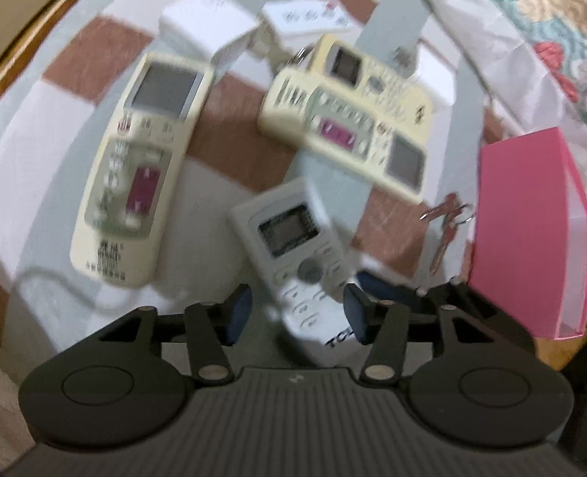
Can you tell if the spot at pixel (373, 227) is more than 0.3 m away from the camera? Write 1 for yes and 0 for no. Answer: 0
What's the length of the vector from the spot at pixel (65, 195) to the spot at pixel (151, 10)? Answer: 0.151 m
Depth-wise, the cream remote located at (139, 168) or the spot at pixel (489, 342): which comes first? Answer: the spot at pixel (489, 342)
Is a pink box visible? Write 1 for yes and 0 for no. Answer: 1
